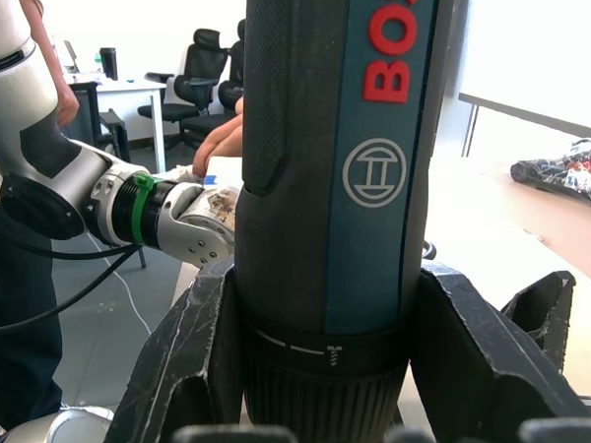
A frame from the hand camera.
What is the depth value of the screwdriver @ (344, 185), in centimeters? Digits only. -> 6.3
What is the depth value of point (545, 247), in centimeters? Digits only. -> 42.6
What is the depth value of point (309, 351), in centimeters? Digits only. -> 7.3
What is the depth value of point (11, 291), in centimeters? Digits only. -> 68.0
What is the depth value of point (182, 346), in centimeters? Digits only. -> 6.2
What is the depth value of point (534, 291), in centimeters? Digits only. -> 12.2
